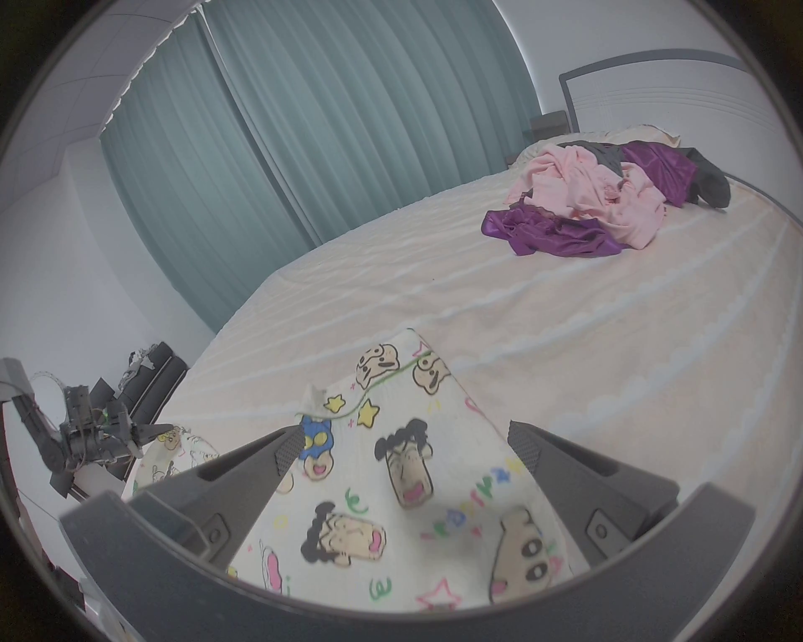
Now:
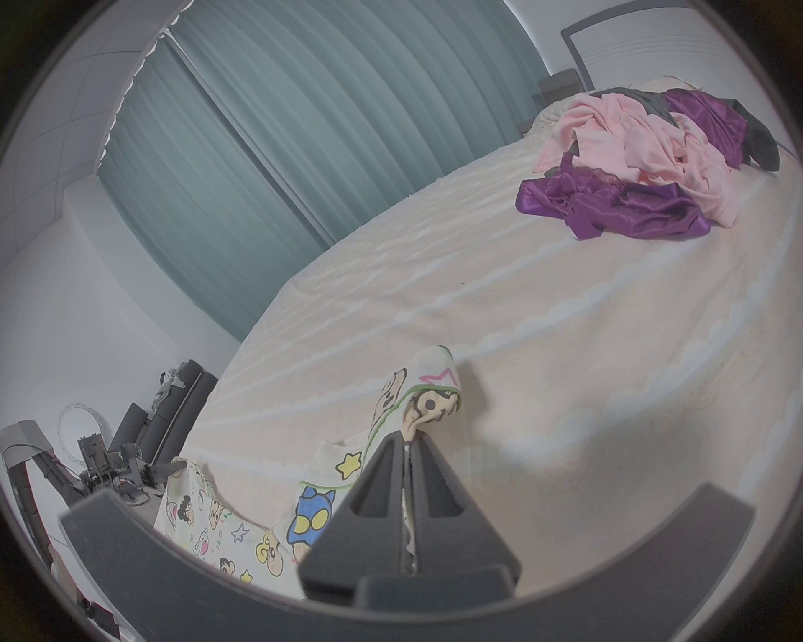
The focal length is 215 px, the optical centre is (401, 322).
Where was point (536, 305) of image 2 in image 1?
[478, 293]
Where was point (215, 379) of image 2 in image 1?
[184, 362]
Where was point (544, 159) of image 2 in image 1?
[512, 194]
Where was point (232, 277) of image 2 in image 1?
[214, 262]
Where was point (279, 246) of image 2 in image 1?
[266, 238]
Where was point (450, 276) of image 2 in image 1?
[425, 274]
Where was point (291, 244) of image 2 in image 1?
[278, 238]
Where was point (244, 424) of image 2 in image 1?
[237, 384]
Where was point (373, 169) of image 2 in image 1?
[367, 178]
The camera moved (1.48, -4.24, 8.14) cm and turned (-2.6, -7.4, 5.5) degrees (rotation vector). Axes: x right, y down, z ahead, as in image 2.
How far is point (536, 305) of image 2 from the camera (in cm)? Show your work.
In image 1: (478, 293)
Lens distortion: too large to triangulate
Depth ≈ 14.6 cm
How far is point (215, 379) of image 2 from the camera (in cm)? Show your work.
In image 1: (184, 362)
Lens distortion: too large to triangulate
Depth ≈ 154.1 cm
